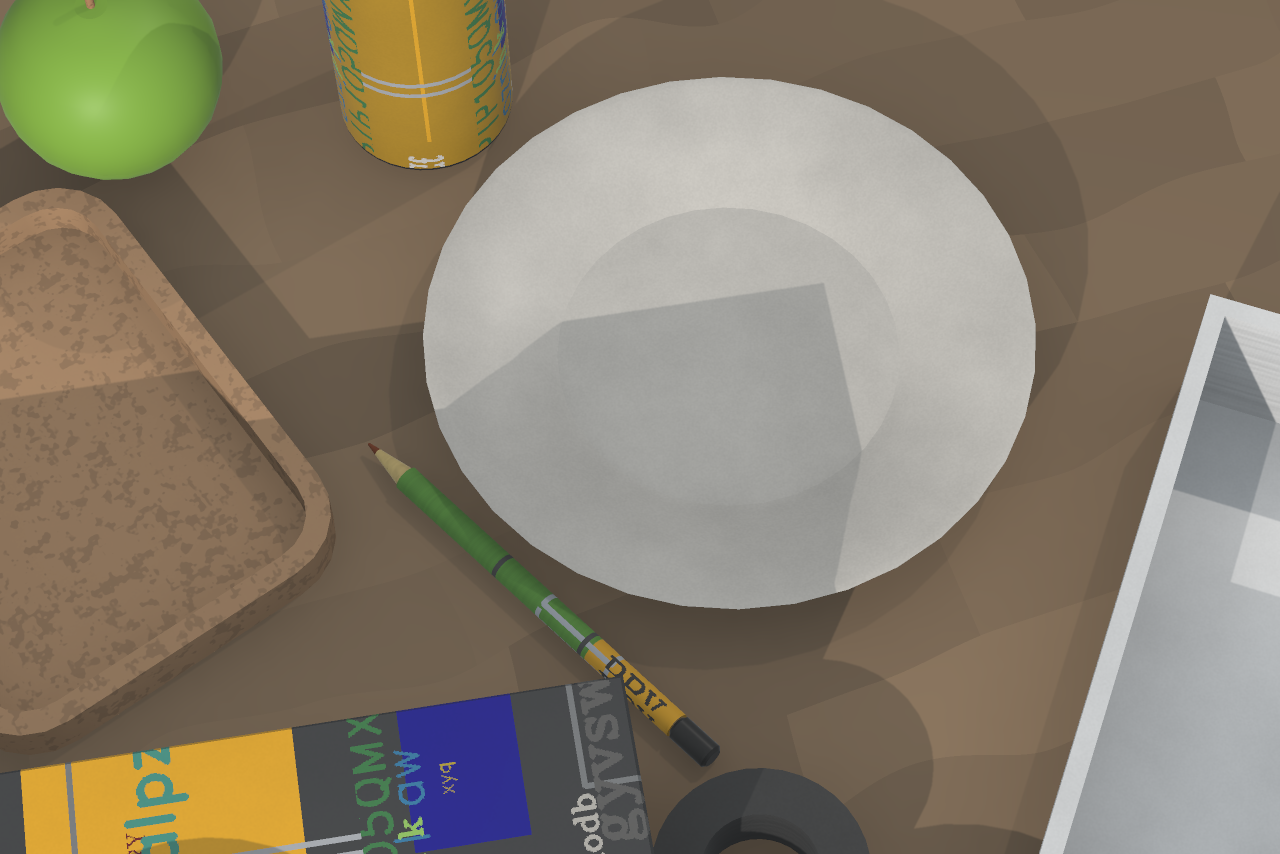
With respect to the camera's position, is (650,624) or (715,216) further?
(715,216)

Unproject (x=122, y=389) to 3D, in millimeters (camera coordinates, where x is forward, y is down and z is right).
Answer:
(862, -11, -152)

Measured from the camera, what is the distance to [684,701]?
0.817 m

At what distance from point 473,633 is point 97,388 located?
0.448 ft

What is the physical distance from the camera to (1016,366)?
33.36 inches

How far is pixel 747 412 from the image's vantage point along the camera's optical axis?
0.855 metres

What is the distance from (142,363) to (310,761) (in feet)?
0.575

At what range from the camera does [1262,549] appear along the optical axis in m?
0.834

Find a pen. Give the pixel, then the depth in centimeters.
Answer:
(550, 609), 82.2 centimeters

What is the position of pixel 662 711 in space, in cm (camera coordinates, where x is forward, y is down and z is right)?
(80.8, 7.8, 0.6)

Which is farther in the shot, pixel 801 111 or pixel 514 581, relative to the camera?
pixel 801 111

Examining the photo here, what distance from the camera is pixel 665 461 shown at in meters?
0.848

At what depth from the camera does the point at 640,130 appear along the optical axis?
890 millimetres

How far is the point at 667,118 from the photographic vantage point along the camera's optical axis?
0.891 metres

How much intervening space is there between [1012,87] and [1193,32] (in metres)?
0.061

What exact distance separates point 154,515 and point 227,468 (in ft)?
0.082

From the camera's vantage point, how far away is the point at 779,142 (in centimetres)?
88.9
